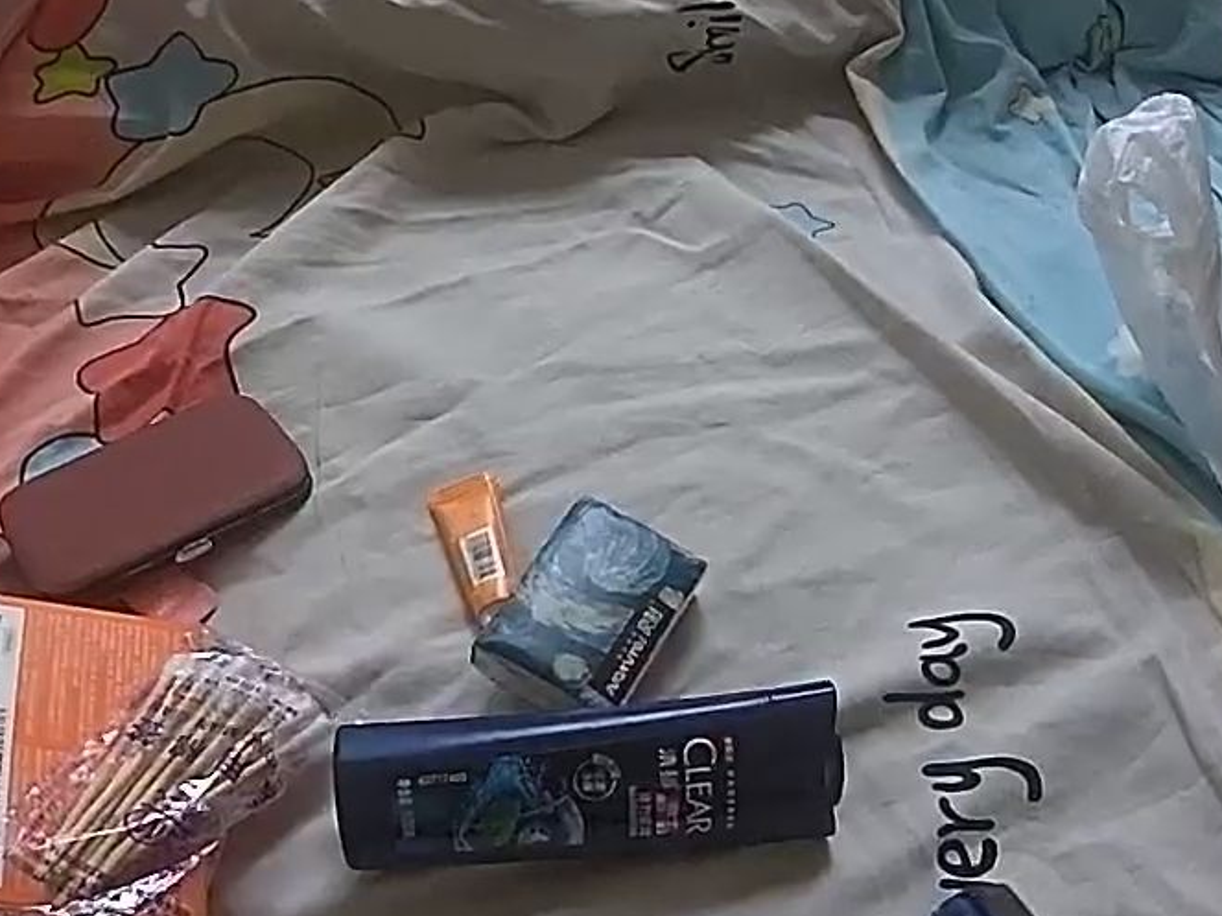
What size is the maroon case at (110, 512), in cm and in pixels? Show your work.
Real size: about 10.7 cm
Edge pixels: (14, 555), (287, 435)
Size in pixels = sqrt((287 - 14)^2 + (555 - 435)^2) = 298 px
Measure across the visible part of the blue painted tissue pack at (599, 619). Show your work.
Real size: about 4.4 cm
Edge pixels: (526, 574), (653, 653)
Size in pixels = sqrt((653 - 526)^2 + (653 - 574)^2) = 150 px
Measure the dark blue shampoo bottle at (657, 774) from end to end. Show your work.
Real size: about 13.4 cm
Edge pixels: (336, 803), (841, 758)
Size in pixels = sqrt((841 - 336)^2 + (803 - 758)^2) = 507 px
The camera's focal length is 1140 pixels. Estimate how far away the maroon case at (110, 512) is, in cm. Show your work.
Depth = focal length * real size / size in pixels = 1140 * 10.7 / 298 = 40.9 cm
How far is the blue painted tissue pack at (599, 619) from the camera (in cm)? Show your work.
Depth = focal length * real size / size in pixels = 1140 * 4.4 / 150 = 33.4 cm
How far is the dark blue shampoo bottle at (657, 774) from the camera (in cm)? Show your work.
Depth = focal length * real size / size in pixels = 1140 * 13.4 / 507 = 30.1 cm
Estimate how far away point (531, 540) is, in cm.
37.3
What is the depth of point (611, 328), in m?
0.424
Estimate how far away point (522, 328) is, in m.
0.431
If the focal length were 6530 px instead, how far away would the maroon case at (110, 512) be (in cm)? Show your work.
Depth = focal length * real size / size in pixels = 6530 * 10.7 / 298 = 234.5 cm
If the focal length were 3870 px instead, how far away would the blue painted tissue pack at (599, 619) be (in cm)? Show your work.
Depth = focal length * real size / size in pixels = 3870 * 4.4 / 150 = 113.5 cm
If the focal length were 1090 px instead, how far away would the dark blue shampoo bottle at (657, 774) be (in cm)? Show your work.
Depth = focal length * real size / size in pixels = 1090 * 13.4 / 507 = 28.8 cm
